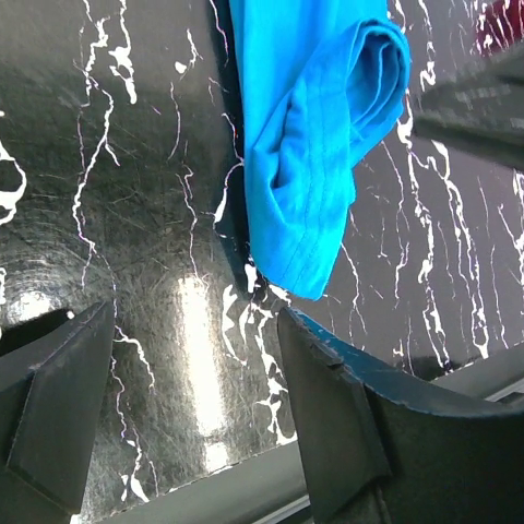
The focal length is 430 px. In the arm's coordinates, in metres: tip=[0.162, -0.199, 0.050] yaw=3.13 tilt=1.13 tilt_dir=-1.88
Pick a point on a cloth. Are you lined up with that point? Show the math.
Cloth: pixel (324, 64)
Where the gripper would land if it went straight down: (144, 324)
Offset right in the image ≈ 0.075 m
Offset up in the image ≈ 0.132 m
Image right, in the arm's axes = (cos(yaw), sin(yaw)) = (cos(3.13), sin(3.13)) = (-1.000, 0.012)
Image up, in the arm's axes = (-sin(yaw), cos(yaw)) = (-0.012, -1.000)
Move = offset right × image right + offset up × image up = 0.075 × (-1.000, 0.012) + 0.132 × (-0.012, -1.000) = (-0.077, -0.131) m
Goal = tip + move = (0.162, -0.199) + (-0.077, -0.131) = (0.085, -0.330) m
Length of the move = √((-0.077)² + (-0.131)²) = 0.152 m
Lined up (within 0.02 m)? 0.152 ≥ 0.02, so no
